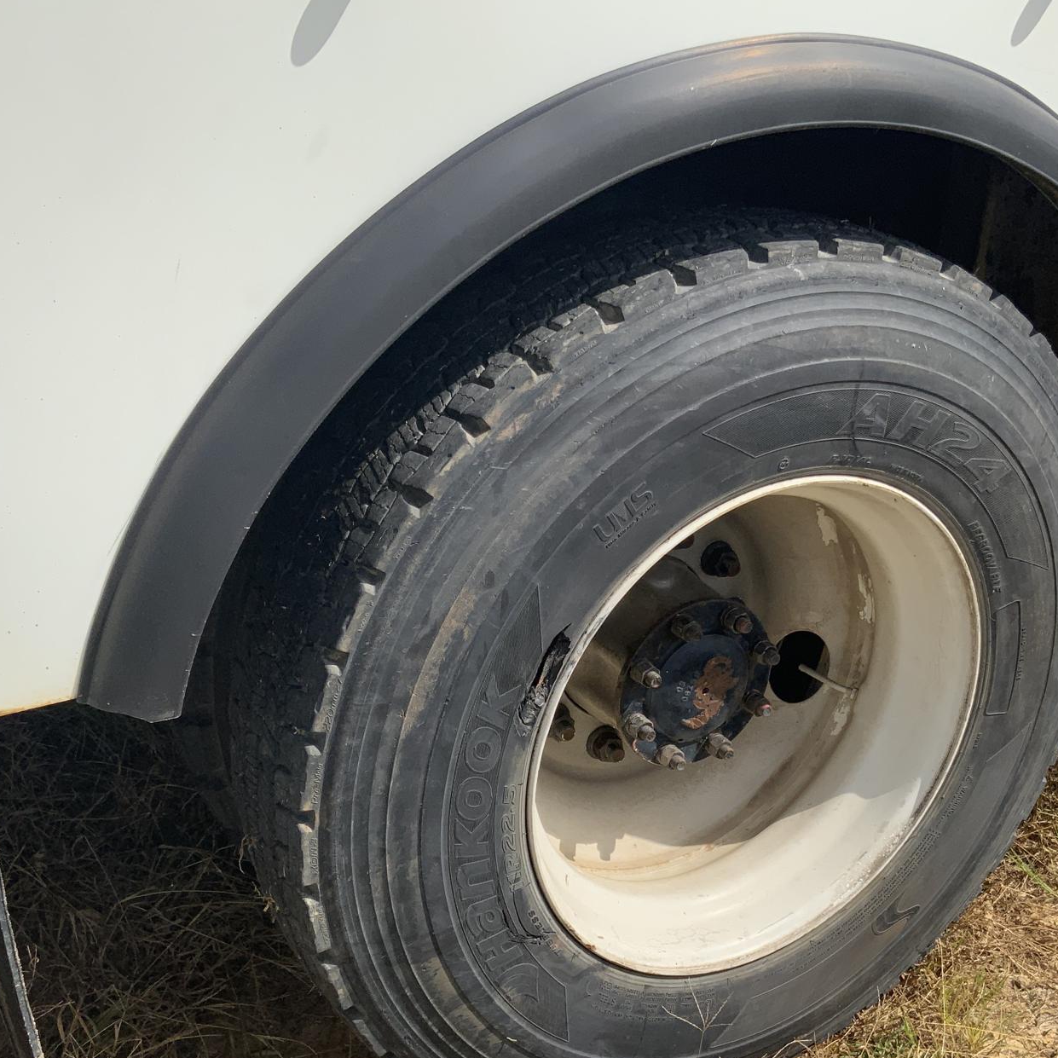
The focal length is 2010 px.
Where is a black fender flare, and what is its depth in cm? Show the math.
Position in the image: (516, 206)
Endpoints: (115, 556), (1027, 95)
Apparent size = √((1027 − 115)² + (556 − 95)²) = 1022 px
True size ≈ 99.5 cm
Depth = focal length × true size / apparent size = 2010 × 99.5 / 1022 = 195.7 cm
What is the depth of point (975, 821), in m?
2.622
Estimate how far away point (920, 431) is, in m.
2.304
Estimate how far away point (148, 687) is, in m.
1.975
